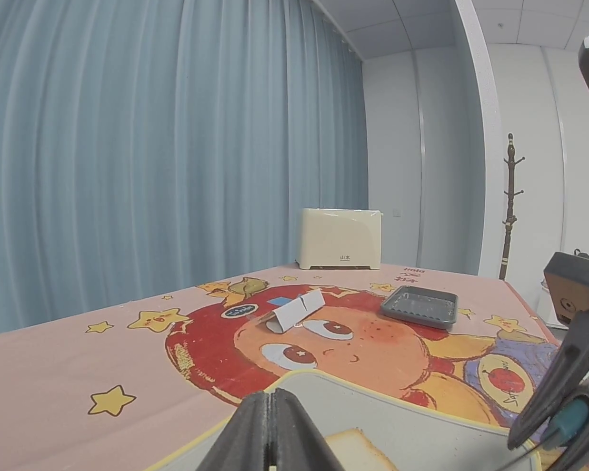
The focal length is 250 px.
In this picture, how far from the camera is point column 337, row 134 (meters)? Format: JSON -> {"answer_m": 2.09}
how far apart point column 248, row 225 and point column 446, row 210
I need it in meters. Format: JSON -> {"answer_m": 2.07}
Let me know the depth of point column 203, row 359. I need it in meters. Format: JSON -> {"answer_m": 0.20}
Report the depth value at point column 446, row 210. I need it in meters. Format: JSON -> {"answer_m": 2.31}
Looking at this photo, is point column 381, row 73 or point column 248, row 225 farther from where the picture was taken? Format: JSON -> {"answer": "point column 381, row 73"}
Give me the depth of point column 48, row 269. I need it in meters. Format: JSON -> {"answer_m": 0.53}
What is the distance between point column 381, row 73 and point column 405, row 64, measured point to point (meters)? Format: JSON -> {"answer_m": 0.31}
